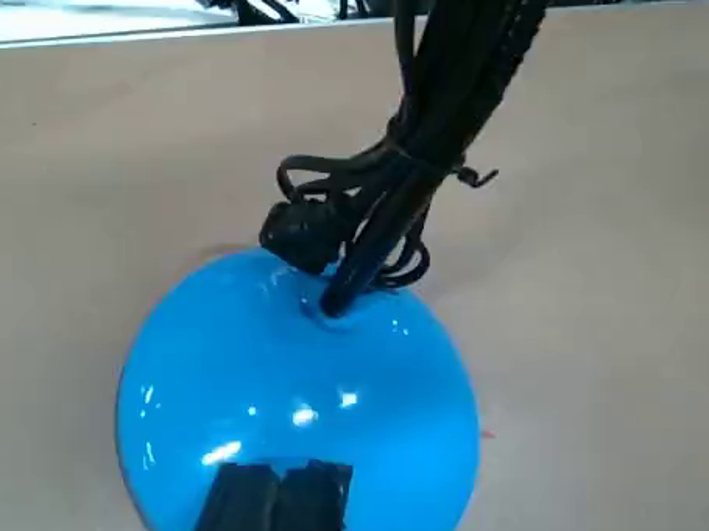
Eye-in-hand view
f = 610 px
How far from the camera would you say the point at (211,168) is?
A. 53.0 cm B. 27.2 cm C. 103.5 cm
B
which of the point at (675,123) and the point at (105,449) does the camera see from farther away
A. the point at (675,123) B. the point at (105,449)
A
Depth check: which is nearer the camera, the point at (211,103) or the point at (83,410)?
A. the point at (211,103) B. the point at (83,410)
B
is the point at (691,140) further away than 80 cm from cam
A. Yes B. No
B
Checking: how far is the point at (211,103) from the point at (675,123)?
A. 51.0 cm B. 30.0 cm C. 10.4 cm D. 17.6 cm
B
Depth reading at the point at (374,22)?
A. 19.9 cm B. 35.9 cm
B
